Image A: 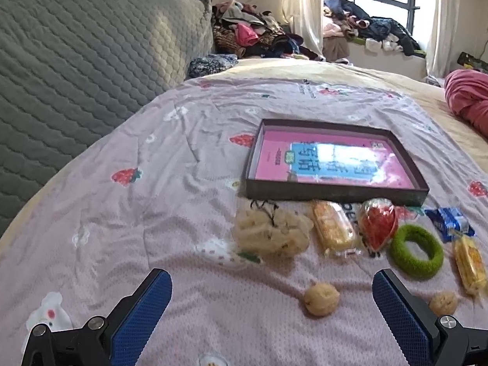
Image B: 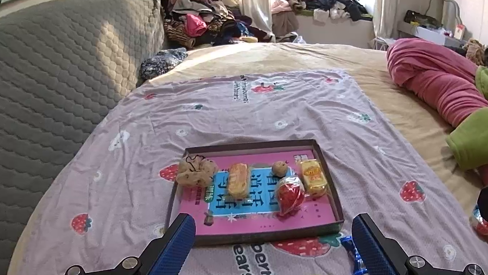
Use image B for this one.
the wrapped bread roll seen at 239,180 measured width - 43 millimeters
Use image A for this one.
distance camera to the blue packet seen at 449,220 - 294 millimeters
